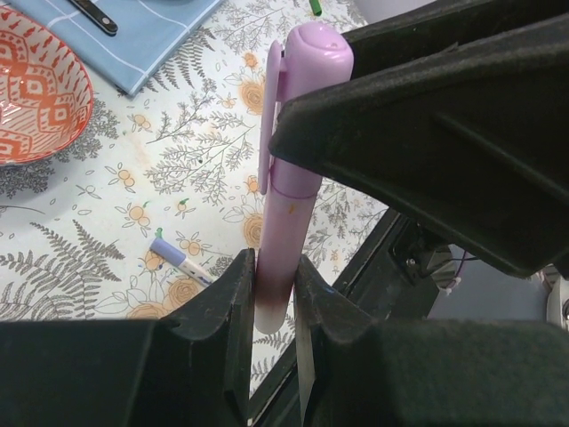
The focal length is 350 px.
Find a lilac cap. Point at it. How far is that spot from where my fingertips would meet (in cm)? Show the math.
Where the fingertips would meet: at (274, 259), depth ~ 14.9 cm
Lilac cap: at (161, 246), depth ~ 30.5 cm
Forward = object depth - fingertip depth = 30.5 - 14.9 = 15.6 cm
Right of the fingertips ~ -10.0 cm
Down from the fingertips ~ 0.8 cm
Total distance = sqrt(forward**2 + right**2 + down**2) = sqrt(15.6**2 + (-10.0)**2 + 0.8**2) = 18.5 cm
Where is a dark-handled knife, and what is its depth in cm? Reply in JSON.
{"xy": [100, 15], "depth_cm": 32.8}
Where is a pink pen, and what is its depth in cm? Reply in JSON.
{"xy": [316, 60], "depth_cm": 7.5}
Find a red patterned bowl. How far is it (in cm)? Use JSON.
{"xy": [46, 91], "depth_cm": 27.3}
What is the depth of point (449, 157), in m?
0.08
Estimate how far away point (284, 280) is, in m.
0.13
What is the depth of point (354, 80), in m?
0.07
